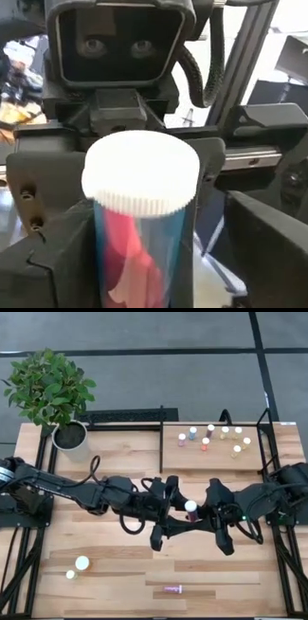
Say whether the held bottle at 139,215 is less than 4 inches from the pincer tips.
Options: No | Yes
Answer: Yes
